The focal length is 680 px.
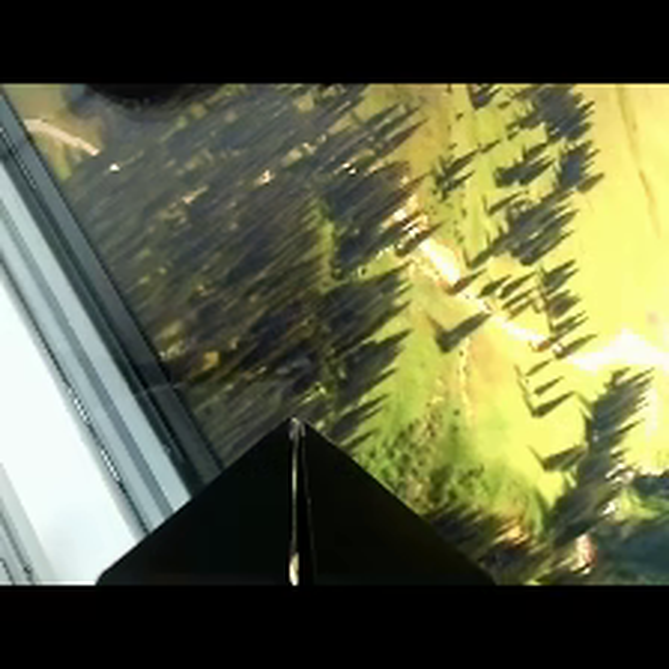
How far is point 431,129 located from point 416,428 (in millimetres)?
198

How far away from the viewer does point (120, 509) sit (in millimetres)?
475

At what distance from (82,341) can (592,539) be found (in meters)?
0.366

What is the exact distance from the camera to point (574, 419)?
0.398 meters

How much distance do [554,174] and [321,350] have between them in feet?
0.596

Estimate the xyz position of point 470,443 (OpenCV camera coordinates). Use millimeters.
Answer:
(109, 44, 412)

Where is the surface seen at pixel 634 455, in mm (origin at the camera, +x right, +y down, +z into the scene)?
(194, 48, 387)

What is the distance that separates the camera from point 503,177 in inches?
17.10

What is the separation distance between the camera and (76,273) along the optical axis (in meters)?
0.520

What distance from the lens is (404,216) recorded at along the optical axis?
1.467 feet

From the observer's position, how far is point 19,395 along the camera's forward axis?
1.691ft

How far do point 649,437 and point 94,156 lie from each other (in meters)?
0.433

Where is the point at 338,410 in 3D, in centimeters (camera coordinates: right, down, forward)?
(3.1, 2.6, 43.8)

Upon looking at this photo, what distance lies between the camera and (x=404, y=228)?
446 mm

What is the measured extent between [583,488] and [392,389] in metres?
0.123

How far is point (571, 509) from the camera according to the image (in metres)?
0.391

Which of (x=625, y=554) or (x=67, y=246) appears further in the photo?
(x=67, y=246)

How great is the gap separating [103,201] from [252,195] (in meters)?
0.122

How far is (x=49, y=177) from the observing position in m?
0.544
